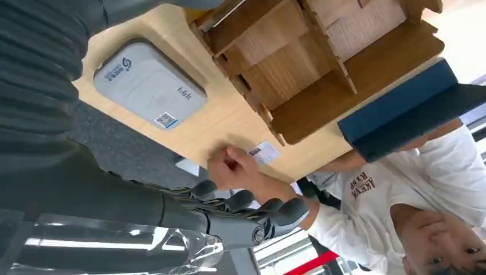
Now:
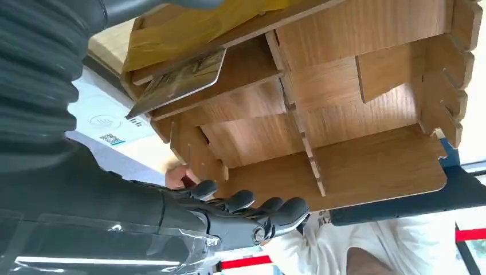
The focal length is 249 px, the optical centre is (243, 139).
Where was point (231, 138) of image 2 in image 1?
[268, 79]
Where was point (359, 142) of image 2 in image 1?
[368, 49]
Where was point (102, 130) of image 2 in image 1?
[158, 111]
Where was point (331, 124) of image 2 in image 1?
[342, 40]
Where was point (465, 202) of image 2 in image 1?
[474, 102]
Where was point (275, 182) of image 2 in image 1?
[313, 103]
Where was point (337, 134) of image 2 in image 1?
[349, 48]
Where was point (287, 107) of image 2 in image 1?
[307, 25]
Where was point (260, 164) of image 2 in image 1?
[295, 96]
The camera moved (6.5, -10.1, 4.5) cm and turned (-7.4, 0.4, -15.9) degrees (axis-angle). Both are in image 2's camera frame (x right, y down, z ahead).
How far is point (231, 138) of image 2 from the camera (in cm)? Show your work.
Match in image 1: (268, 79)
Lens distortion: small
Without the rotation = (268, 79) rotated by (7.4, -0.4, 15.9) degrees = (288, 54)
Parallax in y = 54 − 138 = -84 px
Pixels from centre = 54 − 139 = -85 px
Depth = (focal length × move down − pixels from centre × move ahead) ÷ parallax = (249 × (-10.1) − (-85) × 4.5) ÷ (-84) = (-2514.9 − (-382.5)) ÷ (-84) = -2132.4 ÷ (-84) = 25.4 cm
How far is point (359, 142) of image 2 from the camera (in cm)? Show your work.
Match in image 1: (368, 49)
Lens distortion: small
Without the rotation = (368, 49) rotated by (7.4, -0.4, 15.9) degrees = (397, 52)
Parallax in y = 52 − 142 = -90 px
Pixels from centre = 52 − 139 = -87 px
Depth = (focal length × move down − pixels from centre × move ahead) ÷ parallax = (249 × (-10.1) − (-87) × 4.5) ÷ (-90) = (-2514.9 − (-391.5)) ÷ (-90) = -2123.4 ÷ (-90) = 23.6 cm
